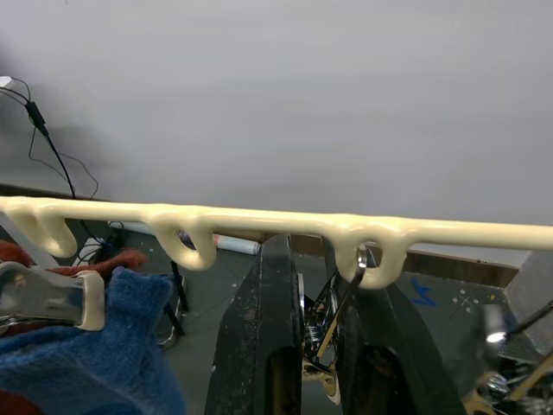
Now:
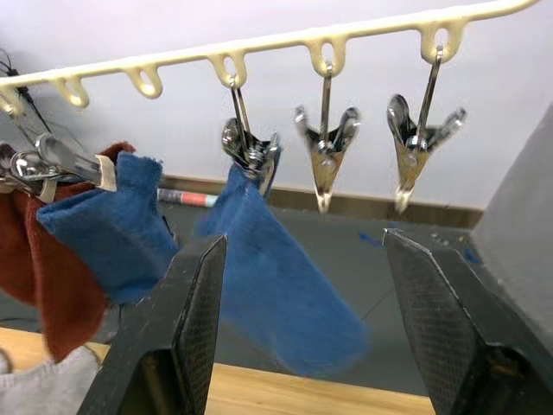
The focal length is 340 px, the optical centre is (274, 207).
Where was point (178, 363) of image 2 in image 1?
on the gripper
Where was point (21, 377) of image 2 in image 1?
out of view
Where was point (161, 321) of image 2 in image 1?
on the gripper
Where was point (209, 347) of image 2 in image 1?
on the gripper
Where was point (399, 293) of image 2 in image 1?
on the gripper
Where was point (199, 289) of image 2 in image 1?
on the gripper
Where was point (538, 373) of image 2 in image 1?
on the gripper
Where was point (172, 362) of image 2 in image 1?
on the gripper
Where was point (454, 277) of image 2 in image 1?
on the gripper
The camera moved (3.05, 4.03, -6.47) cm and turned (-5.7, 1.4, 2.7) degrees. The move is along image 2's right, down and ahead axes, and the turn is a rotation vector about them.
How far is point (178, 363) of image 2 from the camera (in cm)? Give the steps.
Same point in image 1: it moves with the camera, so can't triangulate
Depth by eye ≈ 6.0 cm
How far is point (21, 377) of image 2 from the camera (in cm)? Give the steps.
Same point in image 1: out of view, so can't triangulate
Depth by eye ≈ 28.1 cm
